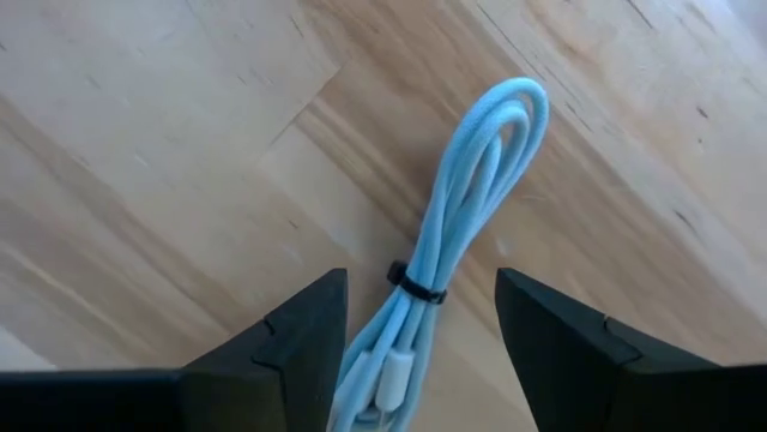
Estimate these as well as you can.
[INFO] measured fingertip distance to the black strap (cm): 1
